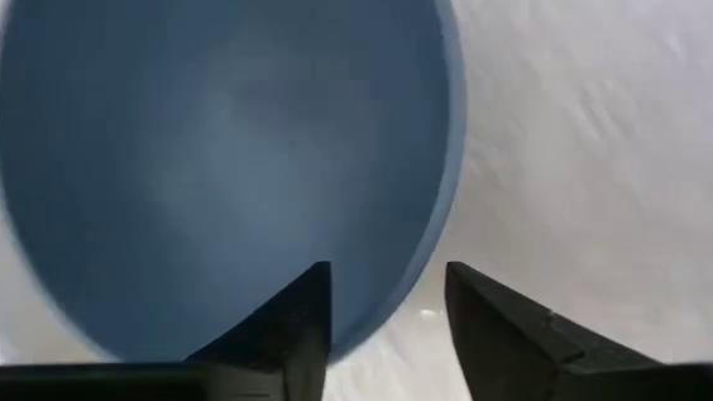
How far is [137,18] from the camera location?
0.150 metres

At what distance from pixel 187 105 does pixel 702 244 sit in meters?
0.198

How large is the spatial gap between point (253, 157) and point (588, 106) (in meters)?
0.131

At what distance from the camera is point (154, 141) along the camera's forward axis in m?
0.164

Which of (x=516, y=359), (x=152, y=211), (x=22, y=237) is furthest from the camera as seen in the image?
(x=152, y=211)

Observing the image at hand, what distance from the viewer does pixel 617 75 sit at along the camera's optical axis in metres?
0.148

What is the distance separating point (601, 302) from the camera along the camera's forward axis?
5.81 inches

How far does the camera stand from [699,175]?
13.9 centimetres

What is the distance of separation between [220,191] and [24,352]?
193mm

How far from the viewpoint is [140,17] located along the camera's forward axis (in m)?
0.150

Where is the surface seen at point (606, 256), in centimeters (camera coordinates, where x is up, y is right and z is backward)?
(-2.0, 9.0, -14.8)

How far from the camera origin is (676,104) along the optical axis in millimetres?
142

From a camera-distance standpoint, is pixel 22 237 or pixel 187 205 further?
pixel 187 205

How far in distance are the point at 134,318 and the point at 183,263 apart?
27 mm

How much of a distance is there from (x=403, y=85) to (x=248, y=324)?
3.90 inches

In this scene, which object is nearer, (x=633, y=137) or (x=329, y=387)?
(x=633, y=137)

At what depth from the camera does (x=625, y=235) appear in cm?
14.6

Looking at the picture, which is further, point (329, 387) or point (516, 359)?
point (329, 387)

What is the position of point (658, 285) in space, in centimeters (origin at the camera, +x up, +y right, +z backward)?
(-3.0, 10.6, -14.2)

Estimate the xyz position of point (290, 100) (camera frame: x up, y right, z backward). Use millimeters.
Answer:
(41, -27, -167)

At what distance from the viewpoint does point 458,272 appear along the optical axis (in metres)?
0.099

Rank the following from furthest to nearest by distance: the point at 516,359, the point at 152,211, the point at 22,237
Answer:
the point at 152,211 → the point at 22,237 → the point at 516,359

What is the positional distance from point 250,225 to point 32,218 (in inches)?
2.86
